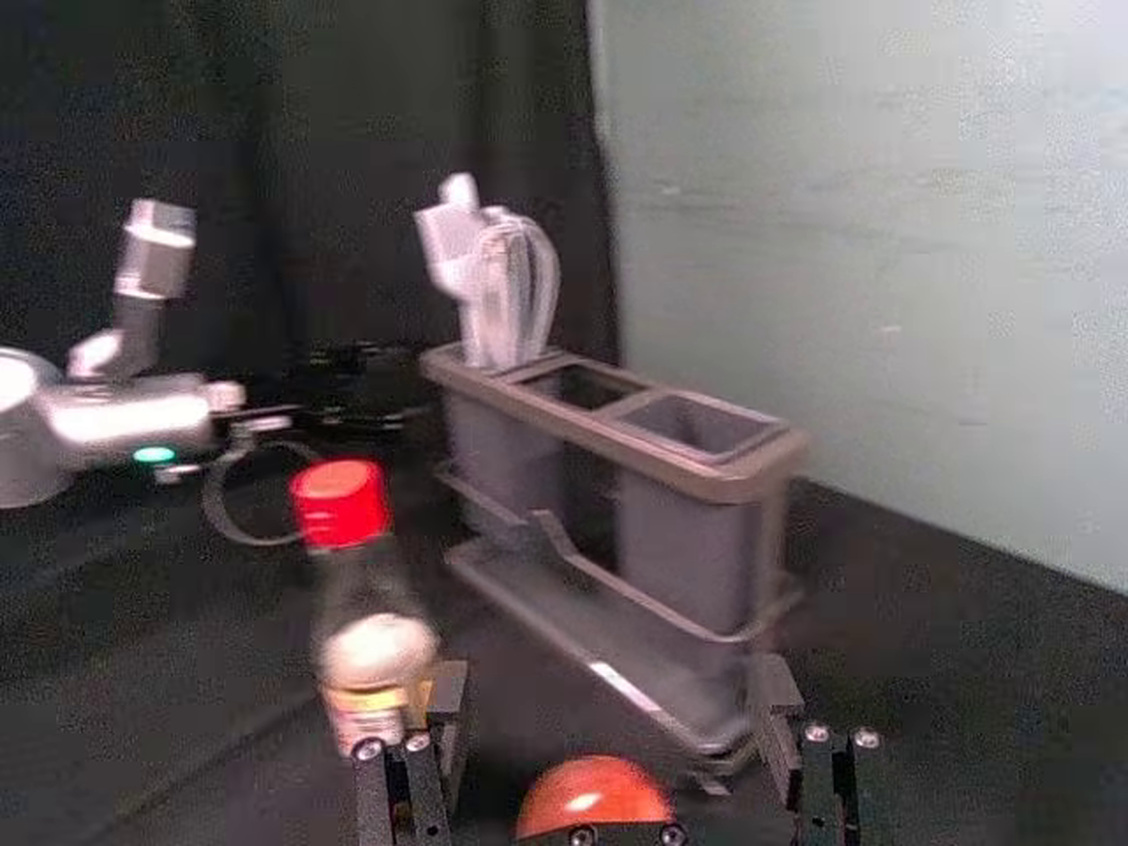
<question>What does the red cap @ 342,510 measure across?</question>
<answer>32 mm.</answer>
<question>How far is the bottle @ 374,638 from the red cap @ 342,510?
(A) 53 mm (B) 87 mm</question>
<answer>(A) 53 mm</answer>
